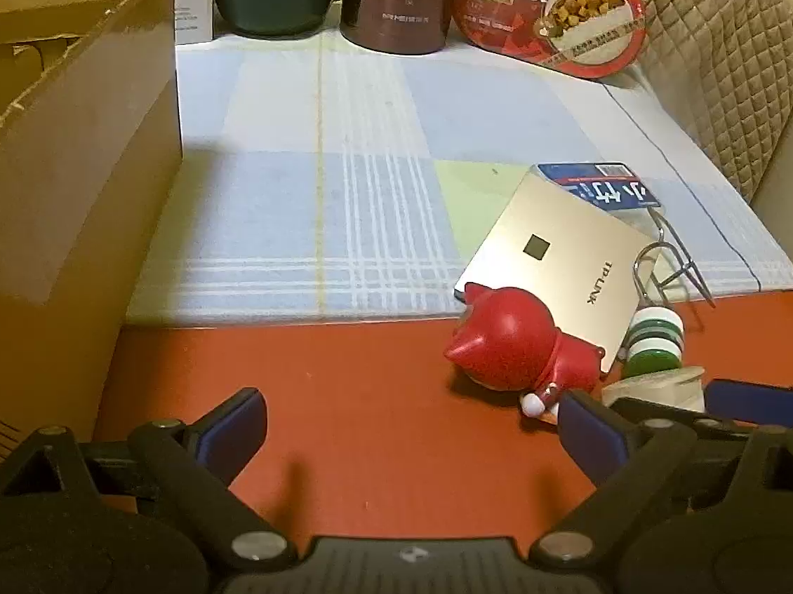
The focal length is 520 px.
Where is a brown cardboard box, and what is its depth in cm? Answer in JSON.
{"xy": [24, 147], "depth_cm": 11.5}
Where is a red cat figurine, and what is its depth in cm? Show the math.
Location: (507, 341)
Edge pixels: (488, 388), (550, 311)
Apparent size = sqrt((550 - 488)^2 + (388 - 311)^2) = 99 px
Real size ≈ 4.2 cm
Depth = focal length * real size / apparent size = 520 * 4.2 / 99 = 22.1 cm
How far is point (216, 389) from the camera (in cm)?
20.9
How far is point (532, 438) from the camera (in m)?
0.218
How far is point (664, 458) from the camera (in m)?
0.081
